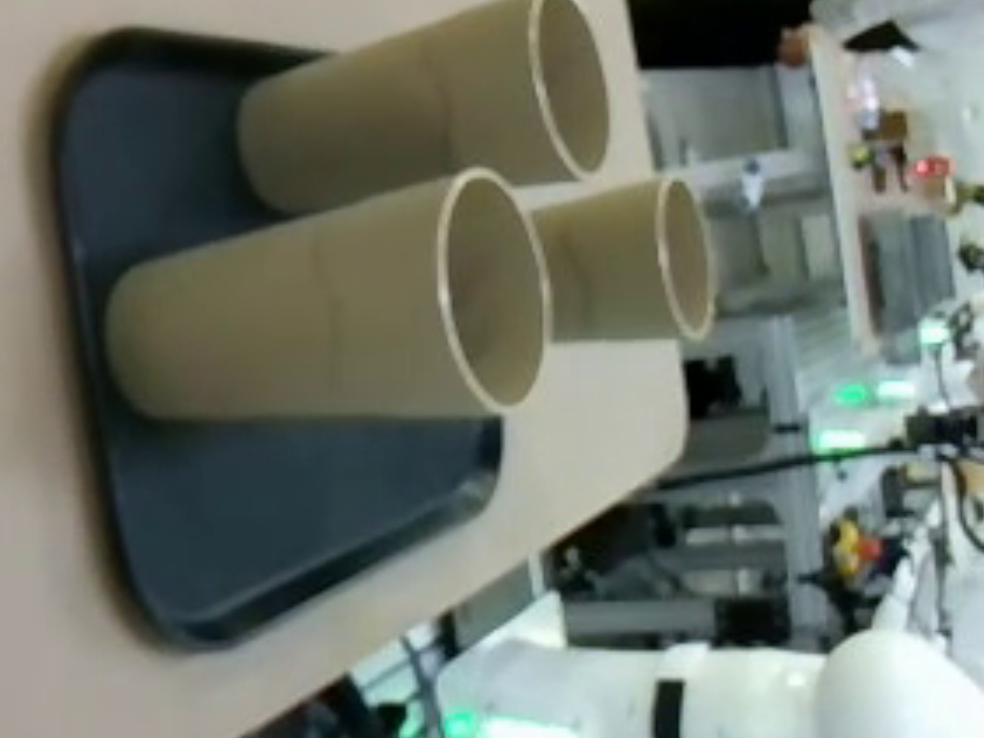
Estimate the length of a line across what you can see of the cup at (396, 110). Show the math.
True span ≈ 16.9 cm
Edge pixels: (240, 137), (603, 76)
Span in the image = √((603 - 240)² + (137 - 76)²) = 368 px
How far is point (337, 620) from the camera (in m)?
0.621
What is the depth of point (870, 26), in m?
2.359
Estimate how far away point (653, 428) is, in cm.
104.6
